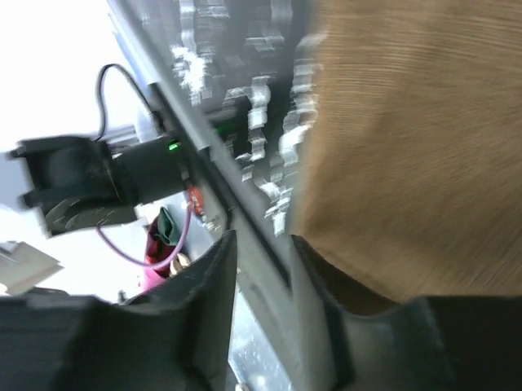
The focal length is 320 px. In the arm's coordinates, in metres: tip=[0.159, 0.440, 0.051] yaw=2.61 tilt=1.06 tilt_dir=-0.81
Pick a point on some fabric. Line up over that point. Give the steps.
Fabric: at (412, 169)
Where the gripper would land: (306, 221)
Offset right in the image ≈ 0.043 m
Offset up in the image ≈ 0.051 m
Image right, in the arm's axes = (cos(yaw), sin(yaw)) = (cos(2.61), sin(2.61)) = (-0.862, 0.507)
Image up, in the arm's axes = (-sin(yaw), cos(yaw)) = (-0.507, -0.862)
Move = offset right · image right + offset up · image up = 0.043 · (-0.862, 0.507) + 0.051 · (-0.507, -0.862) = (-0.063, -0.022) m
Goal = tip + move = (0.159, 0.440) + (-0.063, -0.022) = (0.096, 0.418) m
Distance to move = √((-0.063)² + (-0.022)²) = 0.067 m
Already lined up (within 0.02 m)? 0.067 ≥ 0.02, so no
